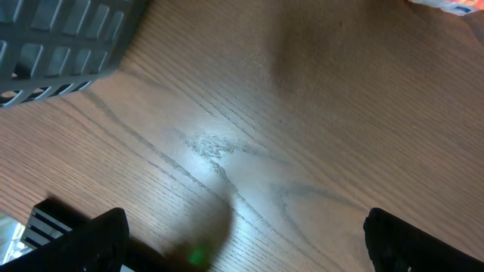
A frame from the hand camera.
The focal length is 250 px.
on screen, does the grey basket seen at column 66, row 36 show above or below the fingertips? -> above
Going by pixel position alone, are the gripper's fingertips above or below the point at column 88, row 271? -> above
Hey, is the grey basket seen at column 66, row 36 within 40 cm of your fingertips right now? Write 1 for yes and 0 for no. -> 1
